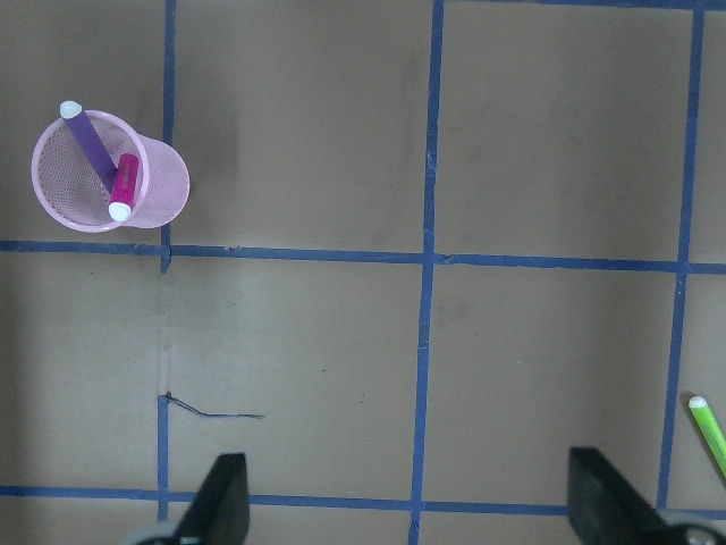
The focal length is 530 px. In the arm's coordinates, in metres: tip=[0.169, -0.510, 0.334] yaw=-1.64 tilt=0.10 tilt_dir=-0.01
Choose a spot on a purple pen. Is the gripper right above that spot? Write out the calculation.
Purple pen: pixel (74, 116)
Where the gripper would land: (382, 331)
Error right in the image ≈ -0.211 m
Error up in the image ≈ 0.170 m
Image right, in the arm's axes = (cos(yaw), sin(yaw)) = (cos(-1.64), sin(-1.64)) = (-0.069, -0.998)
Image up, in the arm's axes = (-sin(yaw), cos(yaw)) = (0.998, -0.069)
Move = error right × image right + error up × image up = -0.211 × (-0.069, -0.998) + 0.170 × (0.998, -0.069) = (0.184, 0.199) m
Target = tip + move = (0.169, -0.510) + (0.184, 0.199) = (0.353, -0.311) m
Distance to move = √(0.184² + 0.199²) = 0.271 m
Lined up (within 0.02 m)? 0.271 ≥ 0.02, so no
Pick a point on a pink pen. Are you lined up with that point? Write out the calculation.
Pink pen: pixel (125, 184)
Where the gripper would land: (382, 331)
Error right in the image ≈ -0.192 m
Error up in the image ≈ 0.127 m
Image right, in the arm's axes = (cos(yaw), sin(yaw)) = (cos(-1.64), sin(-1.64)) = (-0.069, -0.998)
Image up, in the arm's axes = (-sin(yaw), cos(yaw)) = (0.998, -0.069)
Move = error right × image right + error up × image up = -0.192 × (-0.069, -0.998) + 0.127 × (0.998, -0.069) = (0.140, 0.183) m
Target = tip + move = (0.169, -0.510) + (0.140, 0.183) = (0.309, -0.327) m
Distance to move = √(0.140² + 0.183²) = 0.230 m
Lined up (within 0.02 m)? 0.230 ≥ 0.02, so no
